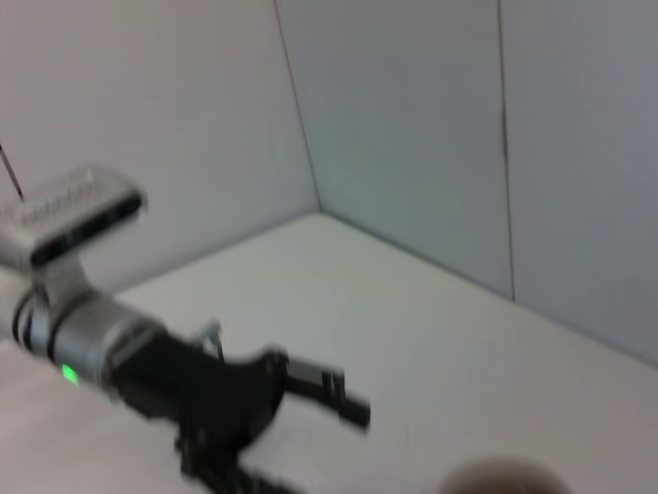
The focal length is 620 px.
Prompt: Along the viewing direction, how far away is point [517, 368]? (Unit: millimetres) A rough figure will do. Answer in a sentence.
Response: The camera is separated from point [517, 368] by 532 mm.

Prompt: Along the viewing direction, how far away is point [147, 156]? (Unit: millimetres) A rough figure will do. Answer in a sentence.
Response: The camera is separated from point [147, 156] by 788 mm.

Prompt: Along the viewing direction, how far away is point [76, 83]? (Unit: millimetres) A rough figure will do. Answer in a sentence.
Response: The camera is separated from point [76, 83] by 719 mm.

Prompt: Along the viewing direction, how far away is point [283, 94]? (Unit: millimetres) A rough figure will do. Answer in a sentence.
Response: The camera is separated from point [283, 94] by 852 mm.

